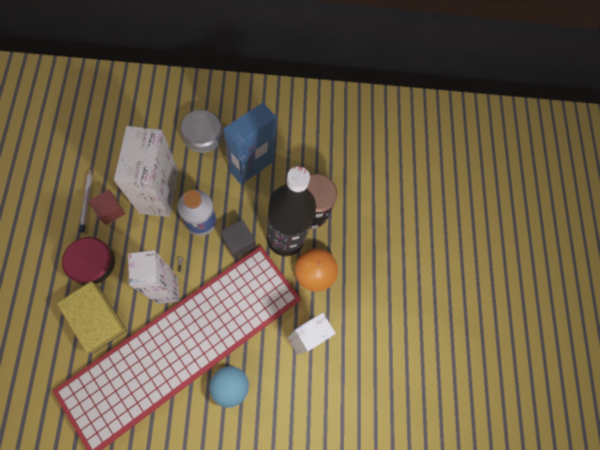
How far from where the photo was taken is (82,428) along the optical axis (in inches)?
29.56

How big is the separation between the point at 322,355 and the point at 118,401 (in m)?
0.36

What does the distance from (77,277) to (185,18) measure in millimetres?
585

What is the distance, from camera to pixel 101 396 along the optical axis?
766 mm

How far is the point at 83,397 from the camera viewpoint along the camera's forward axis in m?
0.76

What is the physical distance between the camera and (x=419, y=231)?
0.93m

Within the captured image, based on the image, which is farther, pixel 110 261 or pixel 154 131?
pixel 110 261

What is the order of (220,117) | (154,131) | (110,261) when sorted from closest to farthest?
(154,131)
(110,261)
(220,117)

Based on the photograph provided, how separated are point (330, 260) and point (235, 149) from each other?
0.847 ft

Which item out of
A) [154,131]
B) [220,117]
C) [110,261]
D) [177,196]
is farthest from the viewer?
[220,117]

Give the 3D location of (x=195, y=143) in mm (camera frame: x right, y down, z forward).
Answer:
(-208, -161, 902)

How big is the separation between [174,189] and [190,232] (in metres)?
0.10

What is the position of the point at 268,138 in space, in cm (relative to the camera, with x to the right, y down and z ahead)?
(-5.7, -15.7, 82.2)

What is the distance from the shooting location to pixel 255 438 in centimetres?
78.2

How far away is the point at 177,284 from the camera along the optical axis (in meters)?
0.84

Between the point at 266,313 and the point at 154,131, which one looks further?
the point at 266,313

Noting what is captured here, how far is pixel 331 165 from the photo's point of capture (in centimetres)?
95.2

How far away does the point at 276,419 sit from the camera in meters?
0.79

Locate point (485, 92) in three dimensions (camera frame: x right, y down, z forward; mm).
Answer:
(486, -348, 1189)

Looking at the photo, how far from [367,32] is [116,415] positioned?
90.4 cm

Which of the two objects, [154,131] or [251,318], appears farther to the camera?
[251,318]

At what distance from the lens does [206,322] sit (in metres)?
0.82

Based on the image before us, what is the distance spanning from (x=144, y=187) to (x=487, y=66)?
2.779 ft
